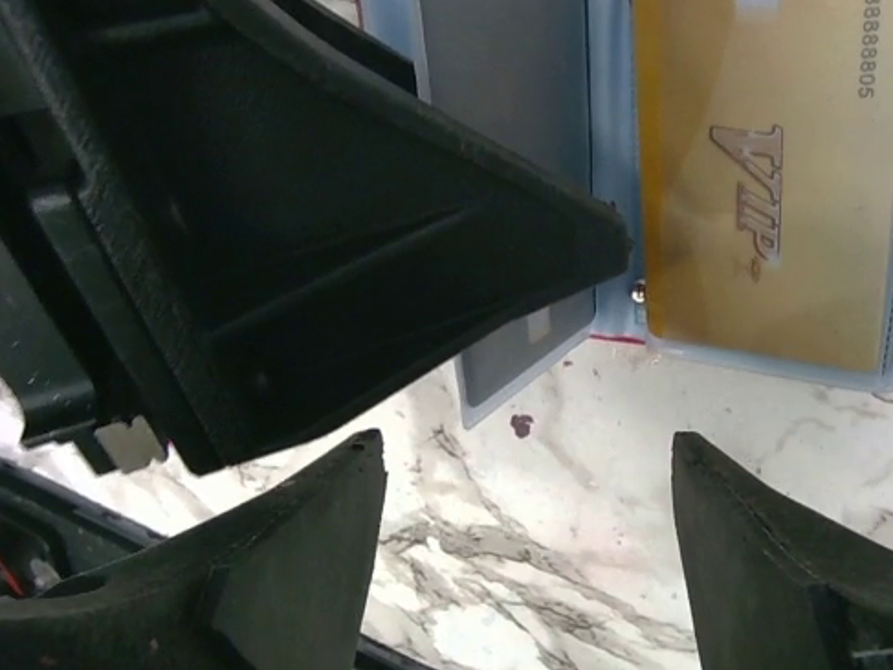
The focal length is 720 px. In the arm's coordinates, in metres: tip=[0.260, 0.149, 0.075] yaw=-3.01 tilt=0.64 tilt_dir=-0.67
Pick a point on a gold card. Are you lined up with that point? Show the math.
Gold card: pixel (778, 35)
Going straight down, the gripper lands at: (630, 346)
Error right in the image ≈ 0.035 m
Error up in the image ≈ 0.077 m
Image right, in the arm's axes = (cos(yaw), sin(yaw)) = (cos(-3.01), sin(-3.01)) = (-0.991, -0.131)
Image up, in the arm's axes = (-sin(yaw), cos(yaw)) = (0.131, -0.991)
Move = error right · image right + error up · image up = 0.035 · (-0.991, -0.131) + 0.077 · (0.131, -0.991) = (-0.025, -0.081) m
Target = tip + move = (0.260, 0.149) + (-0.025, -0.081) = (0.235, 0.068) m
Length of the move = √((-0.025)² + (-0.081)²) = 0.085 m
Lined up (within 0.02 m)? 0.085 ≥ 0.02, so no
